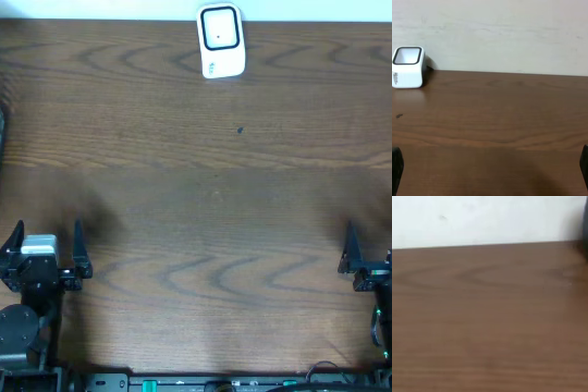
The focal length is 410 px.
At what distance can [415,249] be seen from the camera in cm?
60.7

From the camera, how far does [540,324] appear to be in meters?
0.448

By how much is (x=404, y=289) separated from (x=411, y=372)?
0.160 metres

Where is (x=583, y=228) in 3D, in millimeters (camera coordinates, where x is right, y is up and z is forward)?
(118, 87, 594)

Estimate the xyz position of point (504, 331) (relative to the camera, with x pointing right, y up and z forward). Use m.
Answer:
(0.012, -0.038, 0.433)

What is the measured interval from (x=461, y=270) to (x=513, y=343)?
0.168 meters

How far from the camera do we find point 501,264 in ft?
1.870

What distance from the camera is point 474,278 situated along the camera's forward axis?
0.535 meters

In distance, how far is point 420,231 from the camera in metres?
0.599

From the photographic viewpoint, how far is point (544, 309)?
0.474 m

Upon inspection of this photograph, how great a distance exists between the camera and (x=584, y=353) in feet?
1.342

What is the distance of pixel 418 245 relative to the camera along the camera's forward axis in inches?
24.01

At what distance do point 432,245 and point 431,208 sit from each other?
5.7cm

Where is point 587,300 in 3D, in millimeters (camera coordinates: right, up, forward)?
(103, -8, 494)

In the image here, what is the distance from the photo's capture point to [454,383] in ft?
1.175

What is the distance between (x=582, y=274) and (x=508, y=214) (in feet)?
0.453
